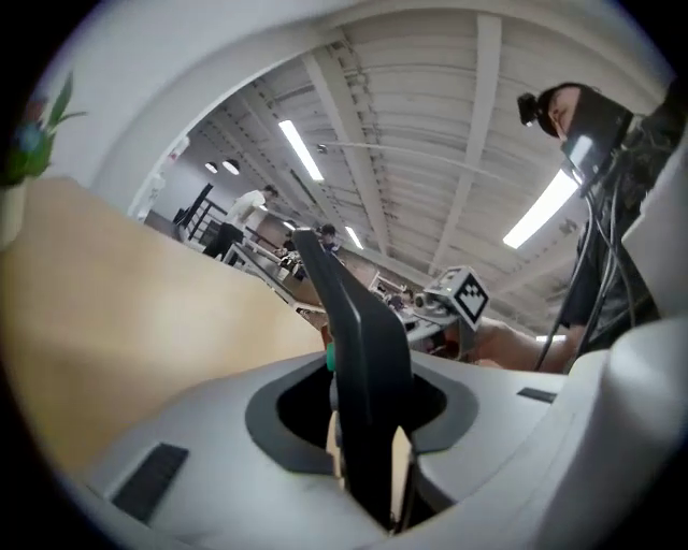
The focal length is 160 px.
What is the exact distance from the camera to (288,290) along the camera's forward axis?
3.522 ft

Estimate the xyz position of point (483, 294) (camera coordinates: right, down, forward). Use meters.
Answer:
(0.177, 0.035, 0.189)

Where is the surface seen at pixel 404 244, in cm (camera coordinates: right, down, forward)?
(141.5, -73.6, 447.4)

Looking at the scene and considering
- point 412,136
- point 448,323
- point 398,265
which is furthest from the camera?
point 398,265

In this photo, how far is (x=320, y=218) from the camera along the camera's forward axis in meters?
4.821

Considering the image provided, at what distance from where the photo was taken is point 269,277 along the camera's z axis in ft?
3.806

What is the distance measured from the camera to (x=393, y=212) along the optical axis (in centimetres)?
341.7

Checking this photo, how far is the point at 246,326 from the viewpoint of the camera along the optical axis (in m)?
0.346

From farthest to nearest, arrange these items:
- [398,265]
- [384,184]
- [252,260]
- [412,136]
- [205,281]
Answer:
[398,265] → [384,184] → [412,136] → [252,260] → [205,281]

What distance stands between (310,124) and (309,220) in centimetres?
296.0

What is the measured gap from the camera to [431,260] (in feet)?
13.403

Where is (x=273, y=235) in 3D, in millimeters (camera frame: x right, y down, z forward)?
(-2407, -1016, 4414)

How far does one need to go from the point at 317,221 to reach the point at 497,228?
4561mm

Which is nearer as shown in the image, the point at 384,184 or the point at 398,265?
the point at 384,184

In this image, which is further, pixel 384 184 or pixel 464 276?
pixel 384 184

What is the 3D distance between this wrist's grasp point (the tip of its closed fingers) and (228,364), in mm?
254

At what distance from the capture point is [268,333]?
388 millimetres

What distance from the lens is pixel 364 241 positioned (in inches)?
193.38

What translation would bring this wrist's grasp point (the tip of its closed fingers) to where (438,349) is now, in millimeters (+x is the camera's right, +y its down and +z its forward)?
(100, 51, 75)

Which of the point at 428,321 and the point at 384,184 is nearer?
the point at 428,321

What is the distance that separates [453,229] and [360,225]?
282.7cm

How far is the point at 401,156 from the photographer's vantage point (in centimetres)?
202.8

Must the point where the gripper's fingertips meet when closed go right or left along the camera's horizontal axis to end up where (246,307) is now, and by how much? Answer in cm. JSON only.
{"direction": "left", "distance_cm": 33.9}

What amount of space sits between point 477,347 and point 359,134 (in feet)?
8.693

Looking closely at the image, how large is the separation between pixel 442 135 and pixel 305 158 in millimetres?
2010

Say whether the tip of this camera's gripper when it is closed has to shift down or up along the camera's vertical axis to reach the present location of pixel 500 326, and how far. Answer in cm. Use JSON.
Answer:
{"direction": "down", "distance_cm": 3.7}

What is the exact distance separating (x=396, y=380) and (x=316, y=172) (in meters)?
3.107
